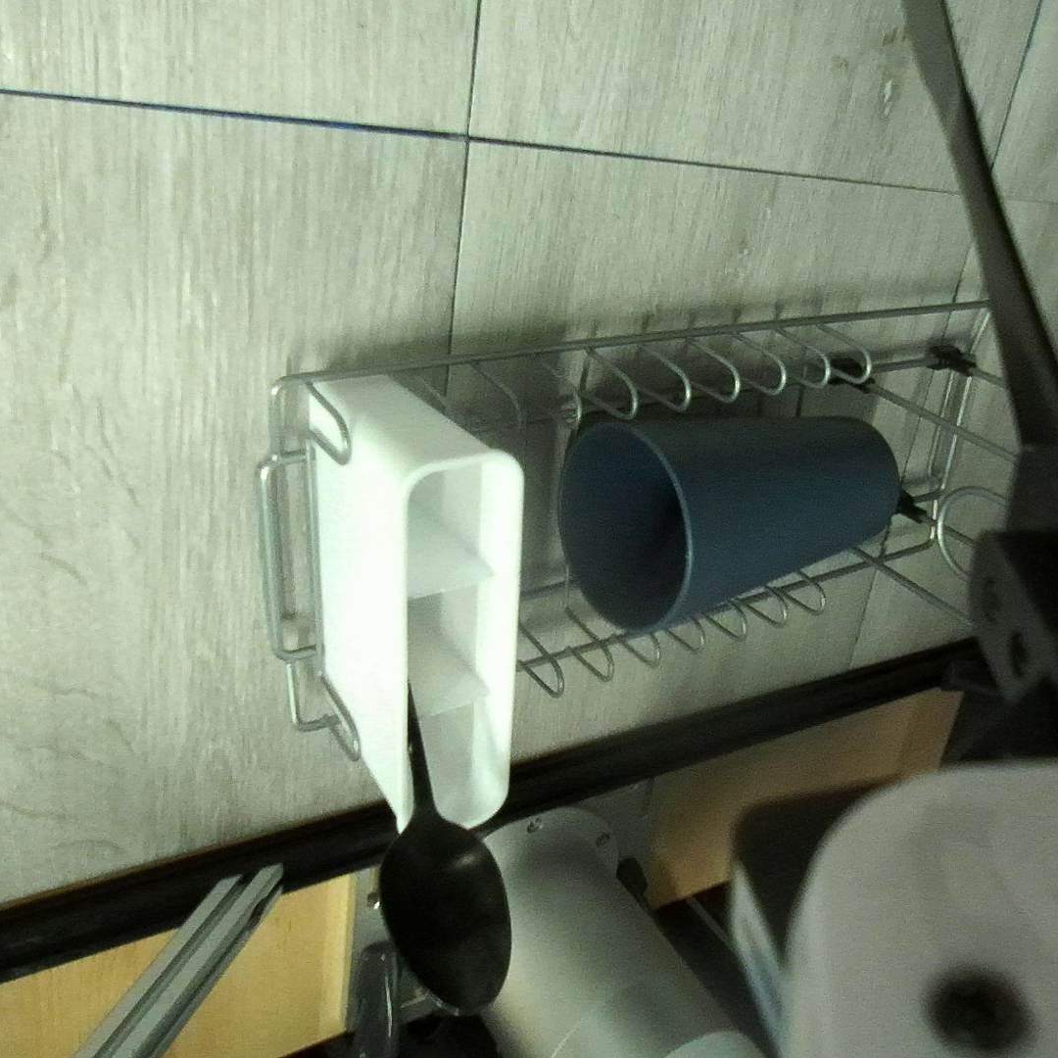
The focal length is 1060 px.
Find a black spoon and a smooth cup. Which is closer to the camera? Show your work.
Black spoon: at (443, 883), depth ≈ 34.7 cm
Smooth cup: at (704, 501), depth ≈ 42.0 cm
Compare the depths: 34.7 < 42.0
Answer: black spoon
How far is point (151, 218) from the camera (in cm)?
34.6
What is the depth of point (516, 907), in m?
0.536
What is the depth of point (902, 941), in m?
0.073
